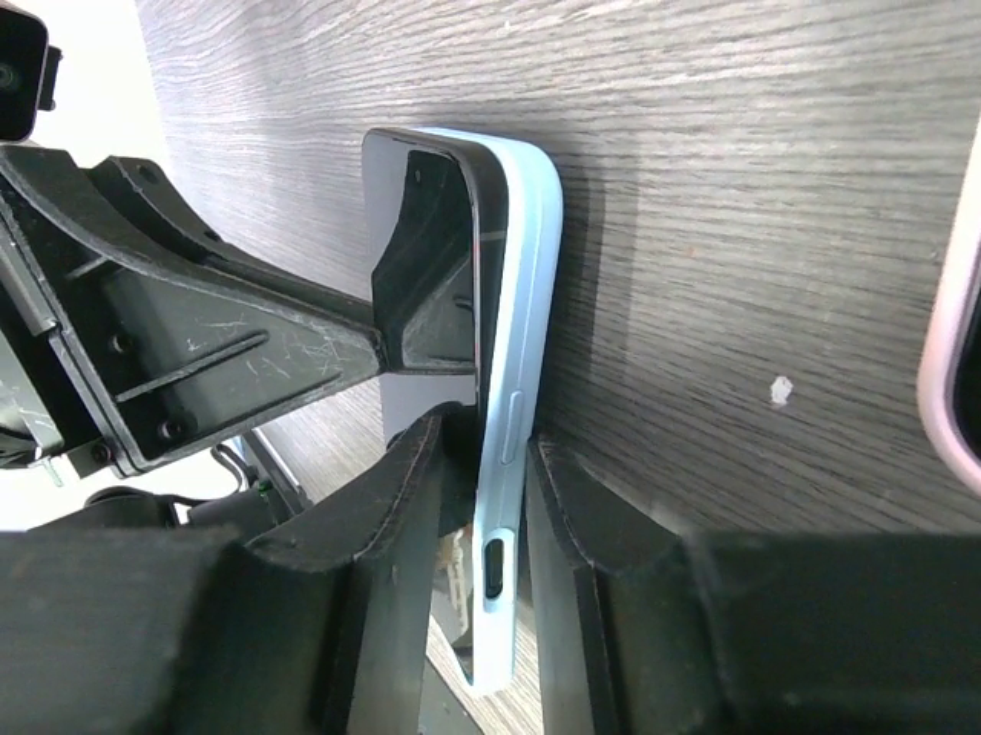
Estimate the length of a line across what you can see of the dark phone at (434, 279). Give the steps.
True span ~ 5.6 cm
Edges: (434, 135), (434, 363)
Span in pixels = 363 - 135 = 228 px
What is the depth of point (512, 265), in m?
0.113
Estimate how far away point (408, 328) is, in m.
0.162
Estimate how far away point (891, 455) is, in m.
0.085
